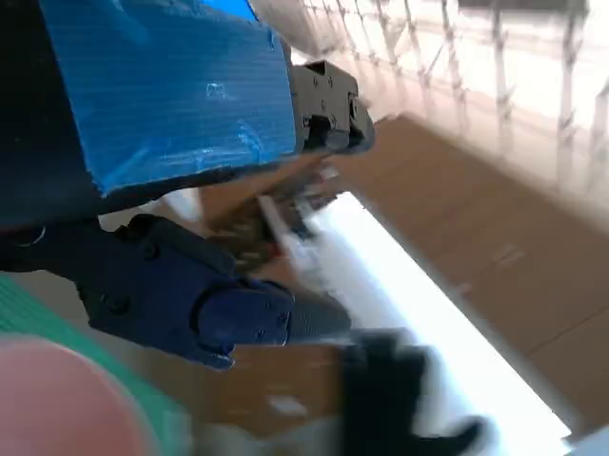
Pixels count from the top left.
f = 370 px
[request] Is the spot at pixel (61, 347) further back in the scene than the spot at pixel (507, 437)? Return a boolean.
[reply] false
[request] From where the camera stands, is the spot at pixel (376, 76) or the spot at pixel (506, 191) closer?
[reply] the spot at pixel (506, 191)
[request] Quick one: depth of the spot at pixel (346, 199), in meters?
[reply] about 3.44 m
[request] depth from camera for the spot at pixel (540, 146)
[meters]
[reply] about 3.11 m
